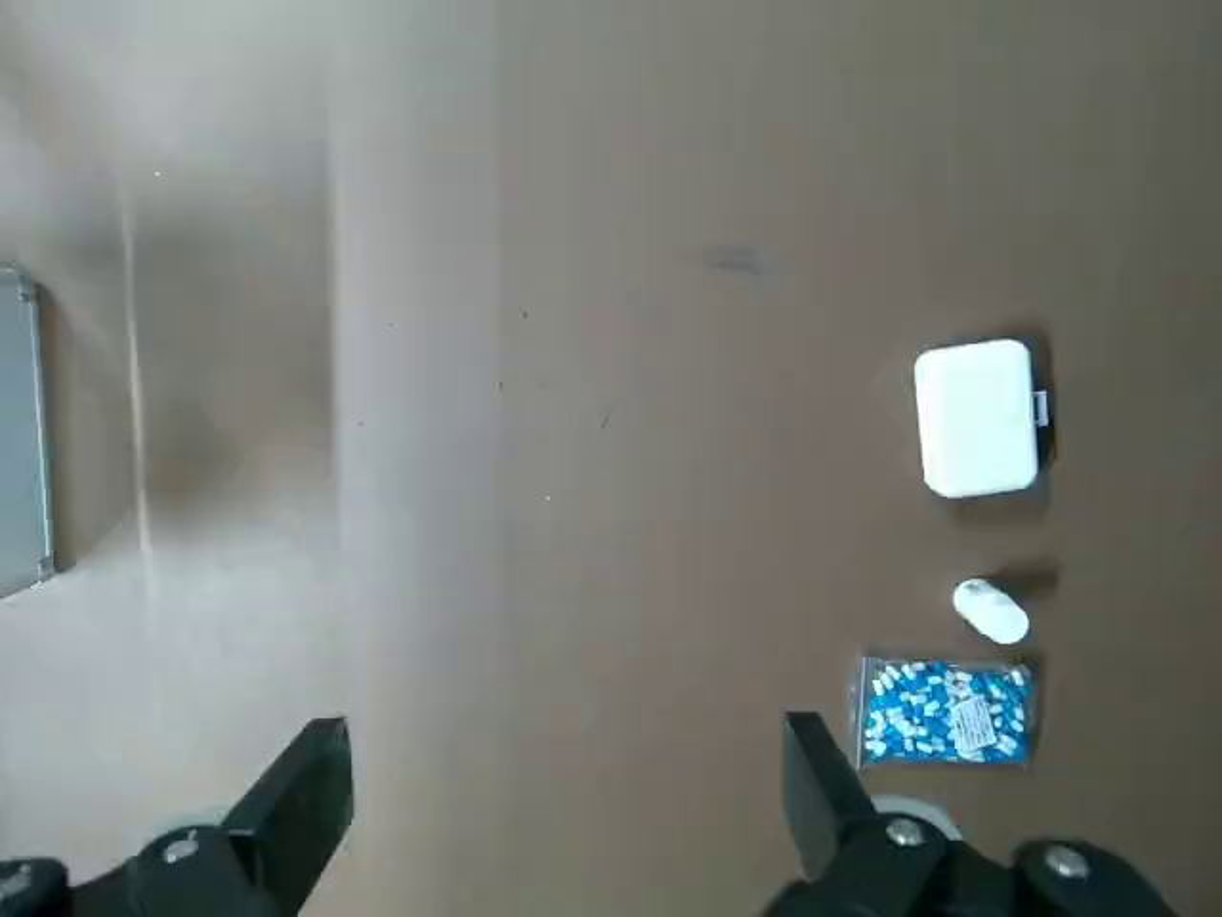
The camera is 22 in above the table.
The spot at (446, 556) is 0 in above the table.
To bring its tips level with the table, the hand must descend 16 in.
